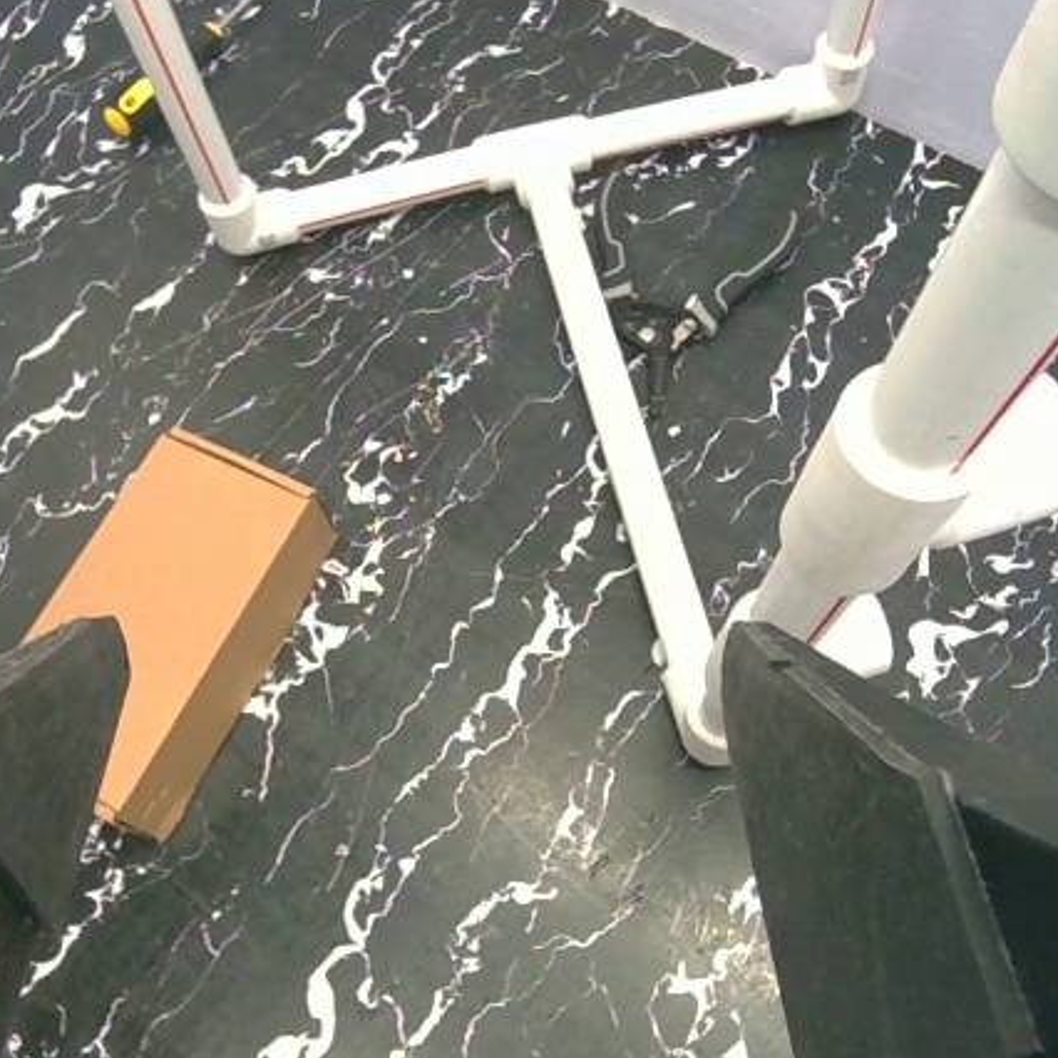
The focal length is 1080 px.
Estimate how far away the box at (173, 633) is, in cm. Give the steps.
Physical size ≈ 10.8 cm
Opposite edges: (69, 572), (258, 683)
Apparent size = √((258 − 69)² + (683 − 572)²) = 219 px
Distance = focal length × physical size / apparent size = 1080 × 10.8 / 219 = 53.3 cm
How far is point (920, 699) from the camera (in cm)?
52.4
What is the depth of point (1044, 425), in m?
0.229
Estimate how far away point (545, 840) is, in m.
0.511
